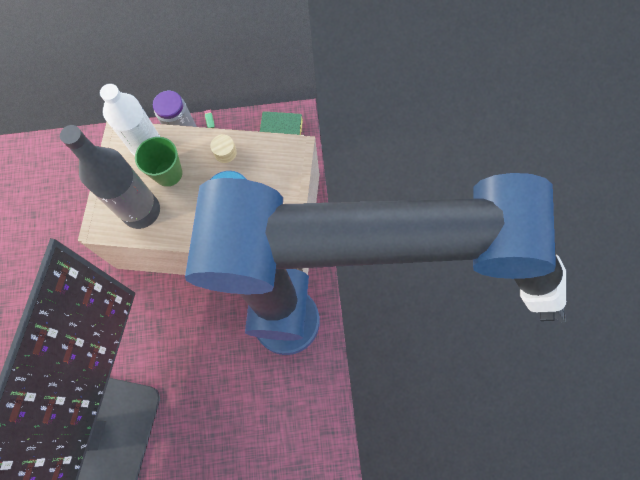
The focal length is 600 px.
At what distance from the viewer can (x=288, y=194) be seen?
1.140 m

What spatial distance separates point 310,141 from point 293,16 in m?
0.538

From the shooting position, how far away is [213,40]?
63.15 inches

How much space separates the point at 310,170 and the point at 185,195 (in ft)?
0.802

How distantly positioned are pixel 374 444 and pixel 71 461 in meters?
1.158

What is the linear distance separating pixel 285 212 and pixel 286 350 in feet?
1.804

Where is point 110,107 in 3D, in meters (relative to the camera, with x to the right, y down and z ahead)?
(-0.359, -0.227, 1.031)

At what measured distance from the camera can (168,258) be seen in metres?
1.170

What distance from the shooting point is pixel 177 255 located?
44.94 inches

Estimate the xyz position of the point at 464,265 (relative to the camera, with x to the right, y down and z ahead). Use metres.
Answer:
(0.526, 0.093, 2.161)

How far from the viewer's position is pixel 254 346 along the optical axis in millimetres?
1233

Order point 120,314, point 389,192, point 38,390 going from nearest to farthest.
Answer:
point 38,390
point 120,314
point 389,192

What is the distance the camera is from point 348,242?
27.89 inches

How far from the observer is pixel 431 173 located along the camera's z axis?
228.0 cm

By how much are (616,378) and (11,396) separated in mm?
1876

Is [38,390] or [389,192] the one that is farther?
[389,192]

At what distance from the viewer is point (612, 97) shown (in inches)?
92.36

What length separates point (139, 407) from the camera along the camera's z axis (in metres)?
1.197

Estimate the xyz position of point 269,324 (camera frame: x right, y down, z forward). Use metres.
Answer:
(-0.085, 0.143, 1.014)

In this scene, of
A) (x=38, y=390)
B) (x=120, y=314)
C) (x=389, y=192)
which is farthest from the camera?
(x=389, y=192)

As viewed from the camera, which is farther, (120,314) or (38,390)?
(120,314)

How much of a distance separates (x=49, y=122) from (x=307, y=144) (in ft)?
3.668
